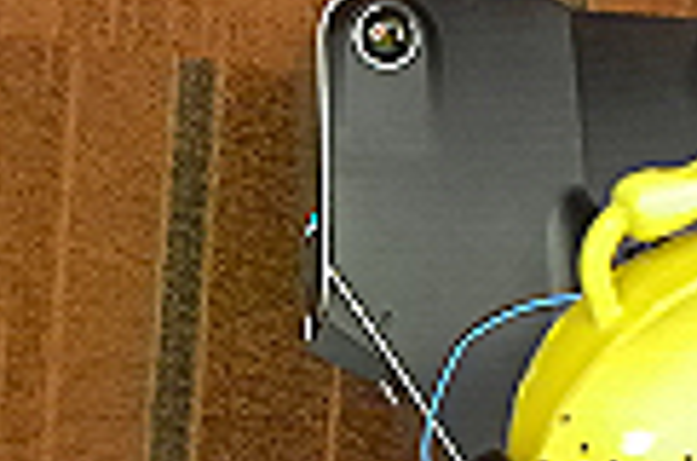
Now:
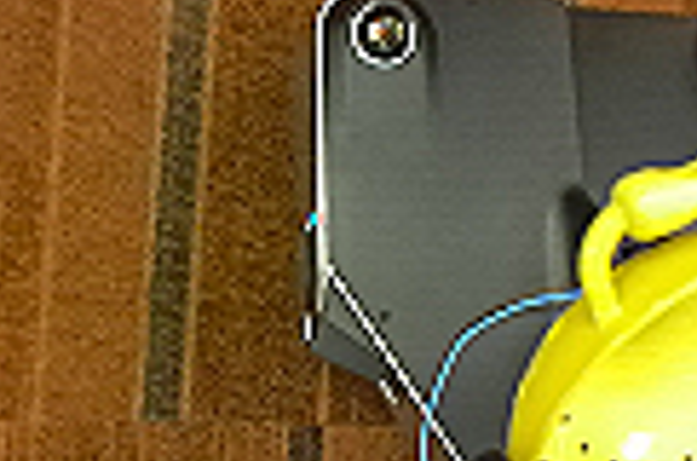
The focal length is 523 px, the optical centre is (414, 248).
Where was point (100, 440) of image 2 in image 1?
out of view
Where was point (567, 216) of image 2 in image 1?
on the gripper
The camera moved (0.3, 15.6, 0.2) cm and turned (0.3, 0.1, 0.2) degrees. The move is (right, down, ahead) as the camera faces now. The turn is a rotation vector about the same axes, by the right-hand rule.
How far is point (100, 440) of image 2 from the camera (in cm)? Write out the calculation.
Match in image 1: out of view, so can't triangulate
Depth ~ 67.2 cm
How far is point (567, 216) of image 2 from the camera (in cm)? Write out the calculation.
Match in image 1: it moves with the camera, so can't triangulate
Depth ~ 46.2 cm
